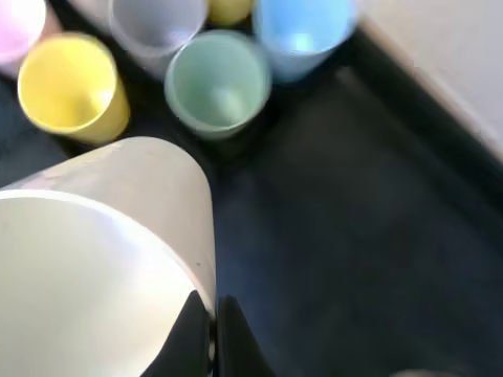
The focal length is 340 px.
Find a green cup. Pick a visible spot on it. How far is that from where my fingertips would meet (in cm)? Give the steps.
Where the fingertips would meet: at (212, 297), depth ≈ 9.9 cm
Green cup: at (218, 76), depth ≈ 31.5 cm
Ahead = object depth - fingertip depth = 31.5 - 9.9 = 21.6 cm
Right of the fingertips ≈ 0.7 cm
Down from the fingertips ≈ -13.6 cm
Total distance = √(ahead² + right² + down²) = √(21.6² + 0.7² + (-13.6)²) = 25.5 cm
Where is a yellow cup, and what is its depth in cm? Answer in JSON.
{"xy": [71, 94], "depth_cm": 31.6}
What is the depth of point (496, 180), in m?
0.32
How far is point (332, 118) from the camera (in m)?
0.36
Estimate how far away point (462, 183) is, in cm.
35.2
